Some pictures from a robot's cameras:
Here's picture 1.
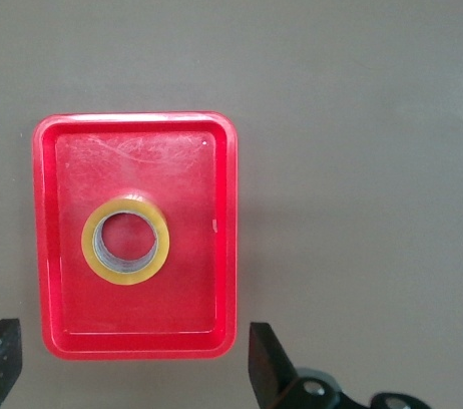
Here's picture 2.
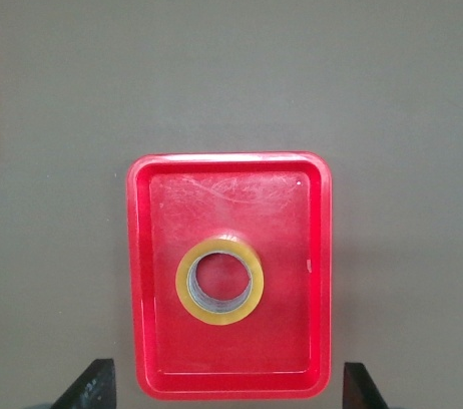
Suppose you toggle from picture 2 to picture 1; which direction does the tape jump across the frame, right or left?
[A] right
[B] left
B

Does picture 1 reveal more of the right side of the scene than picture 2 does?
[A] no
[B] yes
B

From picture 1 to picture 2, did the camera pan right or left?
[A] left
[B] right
A

